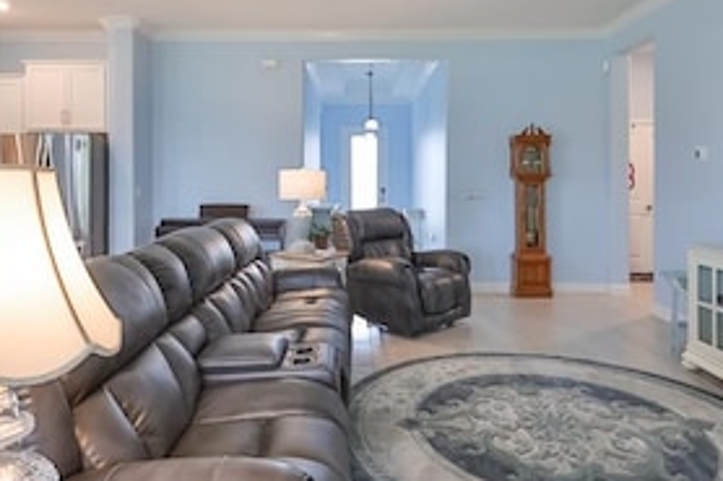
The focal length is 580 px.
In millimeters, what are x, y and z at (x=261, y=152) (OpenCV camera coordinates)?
(-1086, -976, 6155)

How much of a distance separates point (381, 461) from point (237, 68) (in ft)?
15.4

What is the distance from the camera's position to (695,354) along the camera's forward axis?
369 centimetres

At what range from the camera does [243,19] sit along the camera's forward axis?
552cm

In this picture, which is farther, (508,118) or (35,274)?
(508,118)

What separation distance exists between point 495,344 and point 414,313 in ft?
2.00

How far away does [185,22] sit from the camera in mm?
5580

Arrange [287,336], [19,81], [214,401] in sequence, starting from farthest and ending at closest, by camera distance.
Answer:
[19,81], [287,336], [214,401]

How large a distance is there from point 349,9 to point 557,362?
11.4 ft

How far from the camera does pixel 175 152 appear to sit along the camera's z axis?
6182 mm

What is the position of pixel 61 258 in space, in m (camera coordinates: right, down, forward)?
(-0.43, 0.02, 0.82)

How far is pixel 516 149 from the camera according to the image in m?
5.96

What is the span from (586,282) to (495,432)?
12.4ft

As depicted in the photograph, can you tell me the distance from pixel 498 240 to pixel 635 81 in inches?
104

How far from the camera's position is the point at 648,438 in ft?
9.25

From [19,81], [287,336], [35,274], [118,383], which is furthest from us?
[19,81]

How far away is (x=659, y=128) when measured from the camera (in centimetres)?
510

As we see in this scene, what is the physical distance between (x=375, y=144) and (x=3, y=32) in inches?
221

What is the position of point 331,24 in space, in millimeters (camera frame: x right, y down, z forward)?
(-315, -2192, 5698)

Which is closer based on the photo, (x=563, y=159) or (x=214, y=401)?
(x=214, y=401)

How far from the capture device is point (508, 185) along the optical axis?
6.20 meters

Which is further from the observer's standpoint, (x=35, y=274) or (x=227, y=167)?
(x=227, y=167)

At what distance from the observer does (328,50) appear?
603cm
